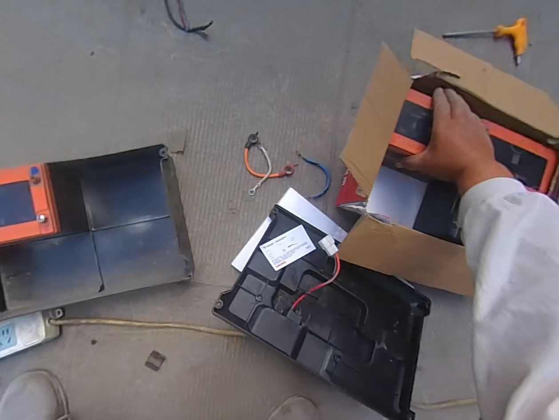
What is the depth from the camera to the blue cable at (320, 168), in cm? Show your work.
Opposite edges: (299, 151), (313, 199)
True size parallel to the image plane ≈ 9.3 cm
Apparent size = √((313 - 299)² + (199 - 151)²) = 50 px
Focal length ≈ 290 px
Distance = focal length · true size / apparent size = 290 · 9.3 / 50 = 53.9 cm
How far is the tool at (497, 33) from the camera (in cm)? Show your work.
Opposite edges: (442, 38), (527, 21)
True size parallel to the image plane ≈ 17.3 cm
Apparent size = √((527 - 442)² + (38 - 21)²) = 87 px
Distance = focal length · true size / apparent size = 290 · 17.3 / 87 = 57.7 cm
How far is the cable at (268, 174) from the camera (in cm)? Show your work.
Opposite edges: (253, 133), (252, 195)
True size parallel to the image plane ≈ 11.4 cm
Apparent size = √((253 - 252)² + (195 - 133)²) = 62 px
Distance = focal length · true size / apparent size = 290 · 11.4 / 62 = 53.3 cm
